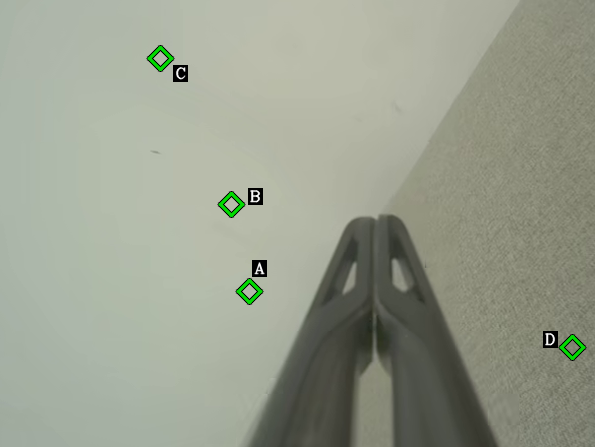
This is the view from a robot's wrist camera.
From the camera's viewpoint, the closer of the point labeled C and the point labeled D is the point labeled D.
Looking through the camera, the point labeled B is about 67.4 cm away.
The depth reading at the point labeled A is 75.3 cm.
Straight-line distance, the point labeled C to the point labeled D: 53.1 cm.
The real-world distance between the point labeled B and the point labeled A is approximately 15.1 cm.
